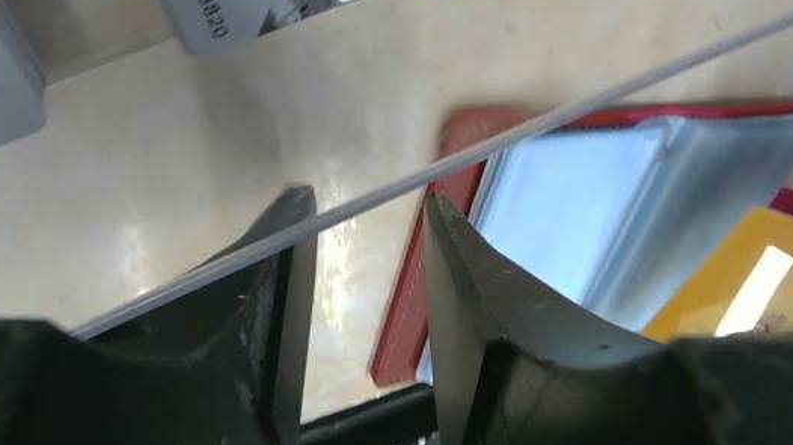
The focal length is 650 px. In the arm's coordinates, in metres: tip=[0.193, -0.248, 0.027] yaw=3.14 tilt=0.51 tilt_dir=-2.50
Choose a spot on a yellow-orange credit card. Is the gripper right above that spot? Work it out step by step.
Yellow-orange credit card: at (792, 276)
Spot straight below the gripper: (339, 174)
Error right in the image ≈ 0.123 m
Error up in the image ≈ -0.042 m
Image right, in the arm's axes = (cos(yaw), sin(yaw)) = (cos(3.14), sin(3.14)) = (-1.000, 0.002)
Image up, in the arm's axes = (-sin(yaw), cos(yaw)) = (-0.002, -1.000)
Move = error right * image right + error up * image up = 0.123 * (-1.000, 0.002) + (-0.042) * (-0.002, -1.000) = (-0.123, 0.042) m
Goal = tip + move = (0.193, -0.248) + (-0.123, 0.042) = (0.070, -0.206) m
Distance to move = sqrt((-0.123)^2 + 0.042^2) = 0.130 m
Lined up (within 0.02 m)? 0.130 >= 0.02, so no
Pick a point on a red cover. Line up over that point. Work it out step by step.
Red cover: at (475, 122)
Spot straight below the gripper: (339, 174)
Error right in the image ≈ 0.038 m
Error up in the image ≈ 0.007 m
Image right, in the arm's axes = (cos(yaw), sin(yaw)) = (cos(3.14), sin(3.14)) = (-1.000, 0.002)
Image up, in the arm's axes = (-sin(yaw), cos(yaw)) = (-0.002, -1.000)
Move = error right * image right + error up * image up = 0.038 * (-1.000, 0.002) + 0.007 * (-0.002, -1.000) = (-0.038, -0.007) m
Goal = tip + move = (0.193, -0.248) + (-0.038, -0.007) = (0.155, -0.255) m
Distance to move = sqrt((-0.038)^2 + (-0.007)^2) = 0.039 m
Already lined up (within 0.02 m)? 0.039 >= 0.02, so no
